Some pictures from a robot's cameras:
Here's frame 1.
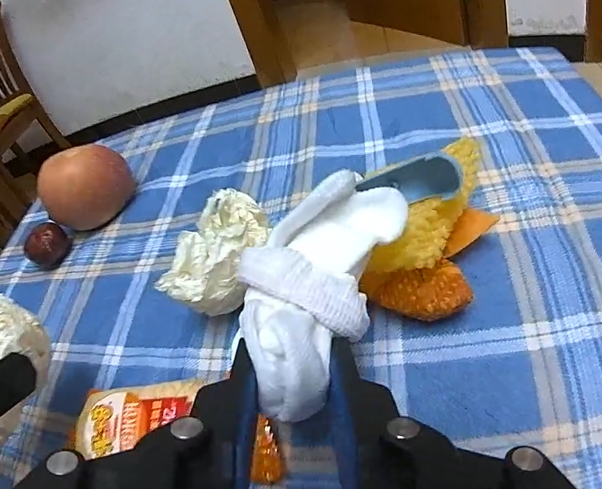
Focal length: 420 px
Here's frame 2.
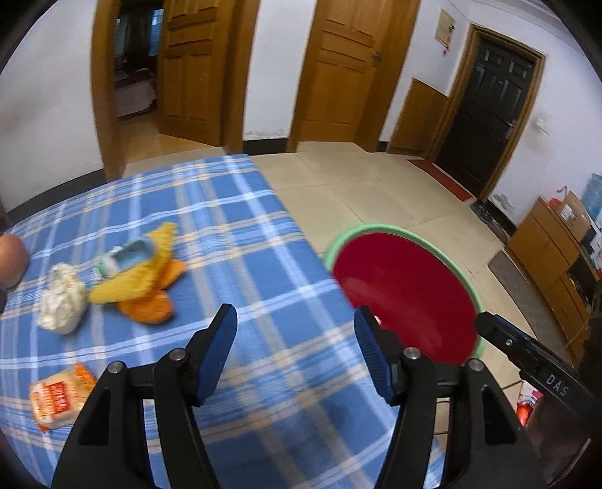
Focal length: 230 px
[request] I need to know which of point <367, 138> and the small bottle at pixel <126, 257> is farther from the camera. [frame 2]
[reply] Point <367, 138> is more distant.
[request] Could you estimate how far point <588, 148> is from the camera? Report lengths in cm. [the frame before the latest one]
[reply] 21 cm from the camera.
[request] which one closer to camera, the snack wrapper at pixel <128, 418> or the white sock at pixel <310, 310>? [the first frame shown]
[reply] the white sock
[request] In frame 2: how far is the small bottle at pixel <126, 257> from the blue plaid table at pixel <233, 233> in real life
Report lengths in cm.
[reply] Roughly 12 cm.
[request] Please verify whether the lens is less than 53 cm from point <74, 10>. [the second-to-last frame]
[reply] no
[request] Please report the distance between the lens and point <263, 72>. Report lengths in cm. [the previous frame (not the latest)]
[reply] That's 153 cm.
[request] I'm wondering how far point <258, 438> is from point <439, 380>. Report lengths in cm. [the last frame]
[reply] 13 cm or so.
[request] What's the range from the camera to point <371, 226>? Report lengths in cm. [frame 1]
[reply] Roughly 14 cm.
